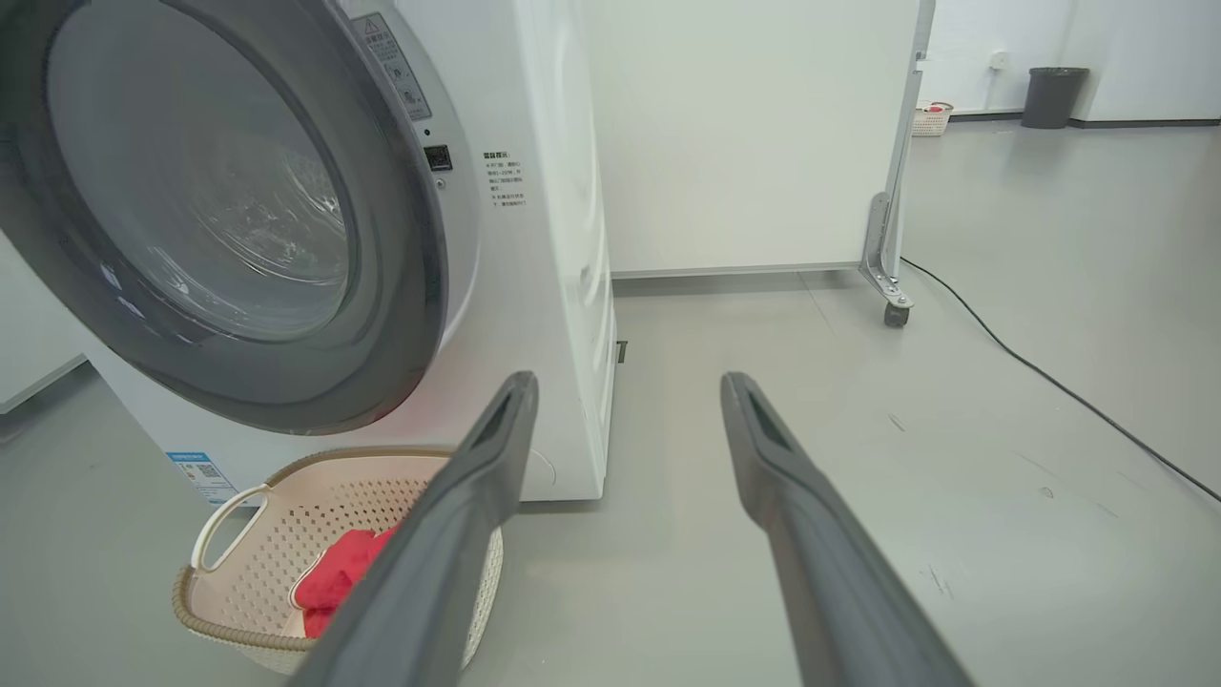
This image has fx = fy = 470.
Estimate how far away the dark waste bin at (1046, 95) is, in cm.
222.8
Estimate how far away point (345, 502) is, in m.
0.557
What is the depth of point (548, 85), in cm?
39.3
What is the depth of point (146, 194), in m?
0.429
